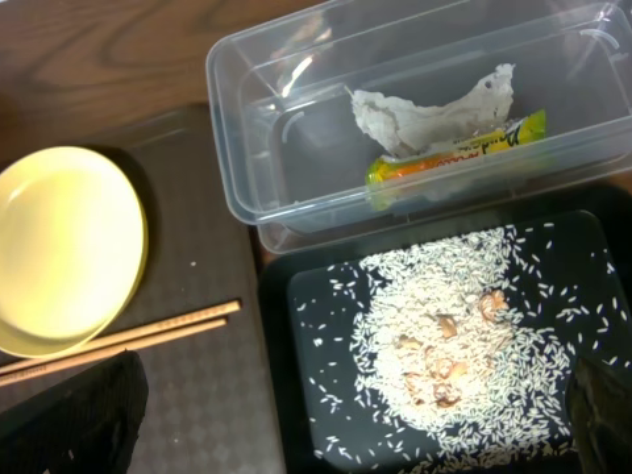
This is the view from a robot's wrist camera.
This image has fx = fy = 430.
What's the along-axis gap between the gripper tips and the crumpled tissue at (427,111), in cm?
27.5 centimetres.

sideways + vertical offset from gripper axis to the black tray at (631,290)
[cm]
Right 20.1 centimetres; down 9.2 centimetres.

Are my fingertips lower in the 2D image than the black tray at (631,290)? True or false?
True.

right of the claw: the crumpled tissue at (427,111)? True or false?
True.

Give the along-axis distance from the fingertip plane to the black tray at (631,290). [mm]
191 millimetres.

